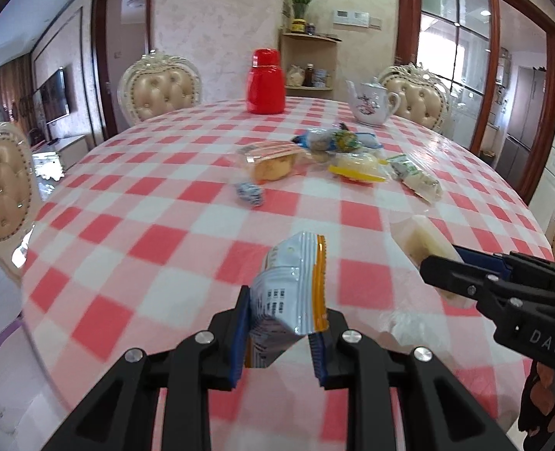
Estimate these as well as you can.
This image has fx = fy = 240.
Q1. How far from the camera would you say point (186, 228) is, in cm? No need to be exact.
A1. 27 centimetres

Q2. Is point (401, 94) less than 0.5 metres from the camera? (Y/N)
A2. N

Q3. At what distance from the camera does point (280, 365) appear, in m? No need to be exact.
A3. 0.15 metres

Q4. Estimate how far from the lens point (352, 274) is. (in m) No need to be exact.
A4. 0.22 metres

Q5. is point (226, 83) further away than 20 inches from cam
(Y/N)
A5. Y

